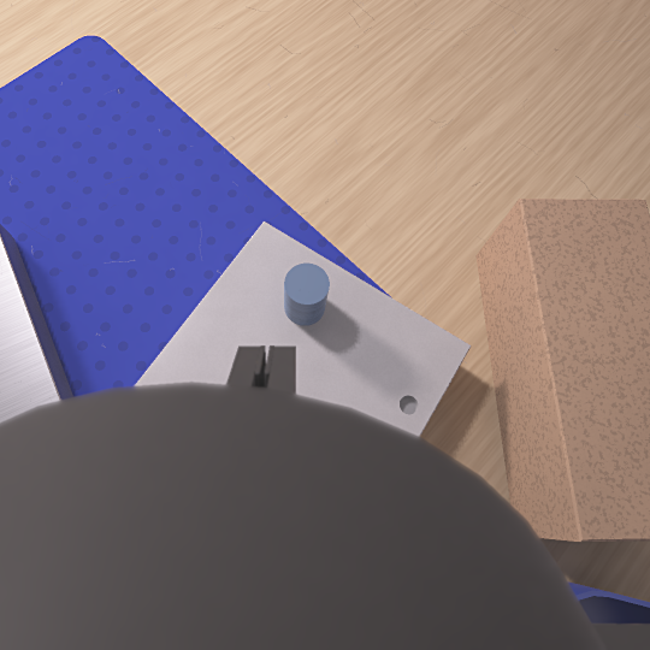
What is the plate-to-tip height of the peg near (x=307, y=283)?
about 0.026 metres
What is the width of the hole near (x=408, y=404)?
about 0.008 metres
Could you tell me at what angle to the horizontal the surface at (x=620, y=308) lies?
about 0°
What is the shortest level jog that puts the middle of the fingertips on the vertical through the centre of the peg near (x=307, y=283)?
about 0.062 metres
